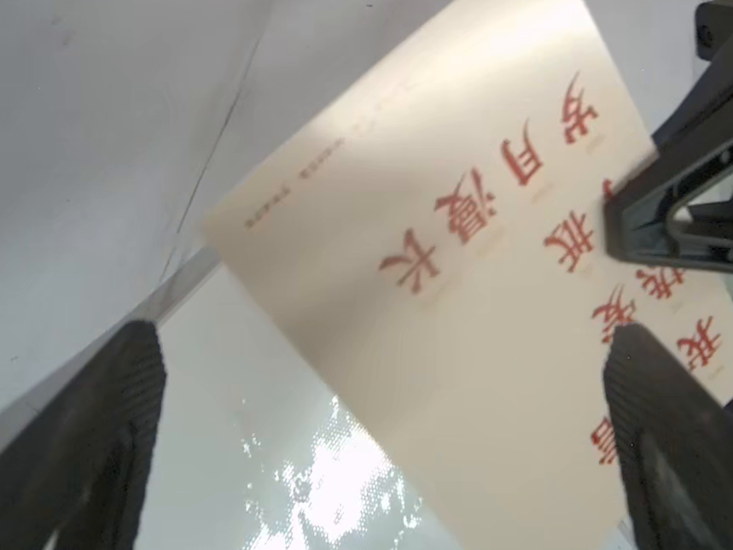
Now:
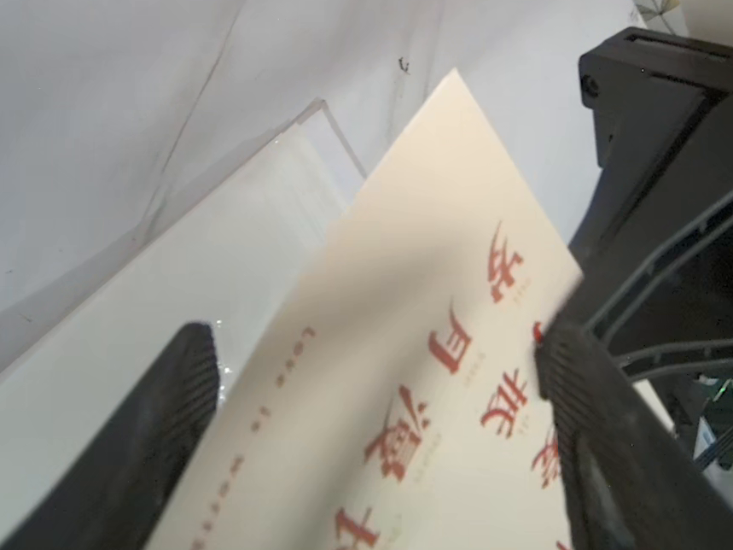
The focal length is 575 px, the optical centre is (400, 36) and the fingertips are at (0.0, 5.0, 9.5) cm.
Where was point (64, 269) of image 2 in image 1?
[75, 349]
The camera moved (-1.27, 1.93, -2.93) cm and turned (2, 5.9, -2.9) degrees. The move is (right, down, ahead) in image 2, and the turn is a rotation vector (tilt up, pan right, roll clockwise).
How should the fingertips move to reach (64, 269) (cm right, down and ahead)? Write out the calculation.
Match in image 1: (75, 349)
Lens distortion: small
Corrected for the turn = (75, 349) rotated by (-2, -5.9, 2.9) degrees = (-34, 379)
Disparity in y = 379 - 269 = 110 px
Pixels from centre = 379 - 36 = 343 px
Depth = (focal length · move down - pixels from centre · move ahead) / disparity = (575 · 1.93 - 343 · (-2.93)) / 110 = (1109.75 - (-1004.99)) / 110 = 2114.74 / 110 = 19.2 cm
Right of the camera ≈ -11.2 cm
Down from the camera ≈ 7.3 cm
Offset = (right, down, depth) - fingertips = (-11.2, 7.3, 19.2) - (0.0, 5.0, 9.5) = (-11.2, 2.3, 9.7) cm
Would closing now pinch that exact spot? no
